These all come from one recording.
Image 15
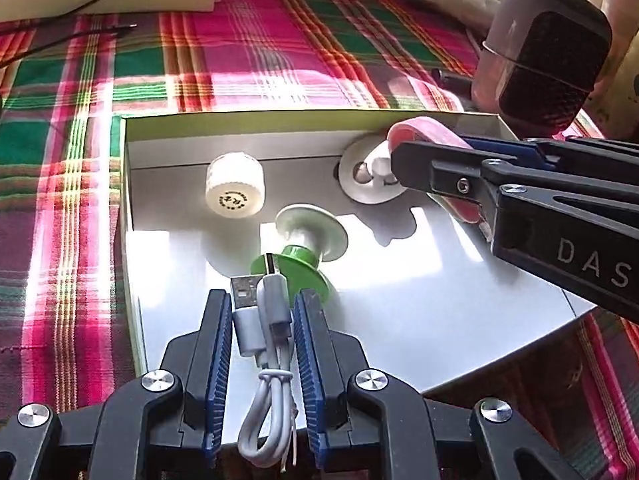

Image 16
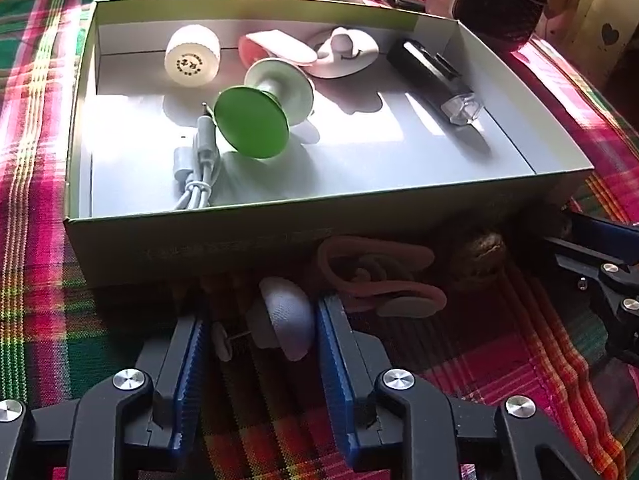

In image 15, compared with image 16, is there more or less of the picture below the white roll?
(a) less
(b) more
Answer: a
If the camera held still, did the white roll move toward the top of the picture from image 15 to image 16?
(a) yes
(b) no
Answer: a
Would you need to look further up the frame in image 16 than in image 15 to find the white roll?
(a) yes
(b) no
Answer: a
